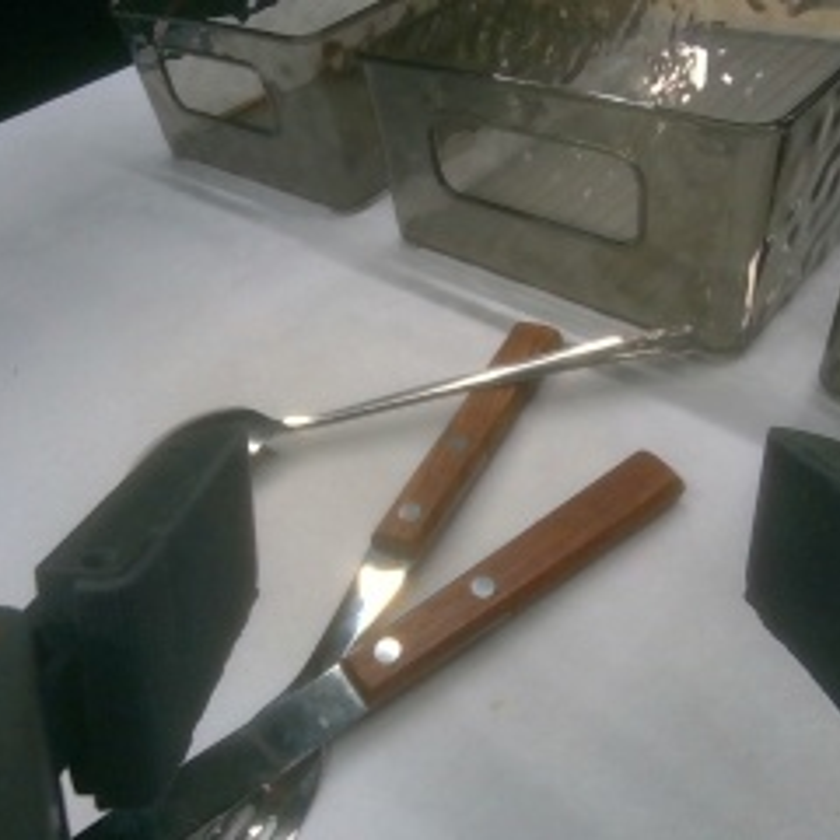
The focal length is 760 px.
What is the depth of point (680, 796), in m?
0.154
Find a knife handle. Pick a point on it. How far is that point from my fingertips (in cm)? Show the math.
Where the fingertips would meet: at (492, 464), depth: about 11.2 cm
Knife handle: at (400, 652), depth: about 17.1 cm
Ahead = object depth - fingertip depth = 17.1 - 11.2 = 5.9 cm
Right of the fingertips: about -1.6 cm
Down from the fingertips: about 4.6 cm
Straight-line distance = sqrt(ahead^2 + right^2 + down^2) = sqrt(5.9^2 + (-1.6)^2 + 4.6^2) = 7.7 cm
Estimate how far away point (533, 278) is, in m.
0.274
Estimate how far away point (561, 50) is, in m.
0.356
